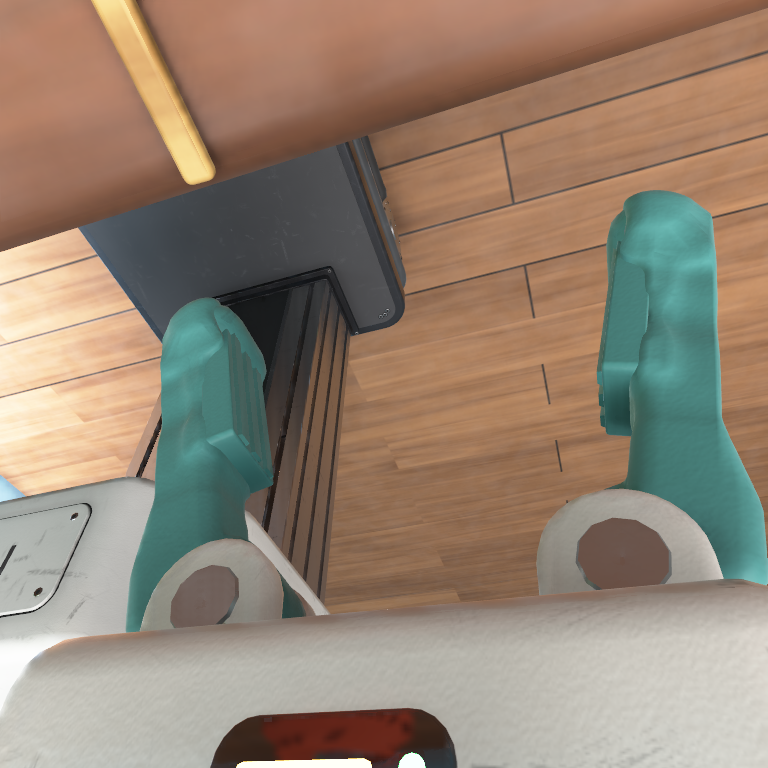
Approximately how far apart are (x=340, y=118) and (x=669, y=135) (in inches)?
39.92

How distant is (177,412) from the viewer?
107 millimetres

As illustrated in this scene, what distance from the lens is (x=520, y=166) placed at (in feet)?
3.297

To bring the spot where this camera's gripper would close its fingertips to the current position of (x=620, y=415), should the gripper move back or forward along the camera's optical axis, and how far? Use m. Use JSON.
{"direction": "back", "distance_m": 0.033}

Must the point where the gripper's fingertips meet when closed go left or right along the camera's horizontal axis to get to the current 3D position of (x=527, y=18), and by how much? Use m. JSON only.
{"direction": "right", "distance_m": 0.023}

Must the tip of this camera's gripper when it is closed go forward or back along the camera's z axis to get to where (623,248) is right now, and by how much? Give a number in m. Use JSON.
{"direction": "back", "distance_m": 0.025}

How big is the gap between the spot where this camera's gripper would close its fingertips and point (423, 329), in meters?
1.129

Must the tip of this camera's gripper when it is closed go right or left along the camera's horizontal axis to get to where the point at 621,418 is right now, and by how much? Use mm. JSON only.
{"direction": "right", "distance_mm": 29}

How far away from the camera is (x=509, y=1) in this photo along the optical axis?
121mm

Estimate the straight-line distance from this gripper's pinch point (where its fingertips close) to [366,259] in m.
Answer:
0.748

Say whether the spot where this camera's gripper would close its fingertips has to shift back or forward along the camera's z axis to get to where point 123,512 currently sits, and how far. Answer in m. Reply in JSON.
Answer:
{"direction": "forward", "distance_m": 0.131}

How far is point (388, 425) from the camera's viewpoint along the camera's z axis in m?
1.446

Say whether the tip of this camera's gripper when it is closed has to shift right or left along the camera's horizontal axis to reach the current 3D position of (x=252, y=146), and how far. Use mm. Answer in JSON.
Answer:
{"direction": "left", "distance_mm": 39}

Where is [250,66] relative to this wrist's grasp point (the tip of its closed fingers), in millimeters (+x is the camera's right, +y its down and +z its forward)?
(-36, -51, 9)

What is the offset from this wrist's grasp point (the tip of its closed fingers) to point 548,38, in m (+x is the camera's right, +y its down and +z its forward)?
(0.028, -0.055, 0.005)

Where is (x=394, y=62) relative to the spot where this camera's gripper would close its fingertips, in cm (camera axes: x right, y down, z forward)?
(-0.5, -5.1, 0.8)

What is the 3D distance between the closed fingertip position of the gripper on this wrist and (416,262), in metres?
1.037

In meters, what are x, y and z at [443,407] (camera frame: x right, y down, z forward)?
(0.141, 0.056, 1.400)

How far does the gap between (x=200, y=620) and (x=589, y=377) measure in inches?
52.98

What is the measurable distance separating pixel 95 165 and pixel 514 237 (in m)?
1.023
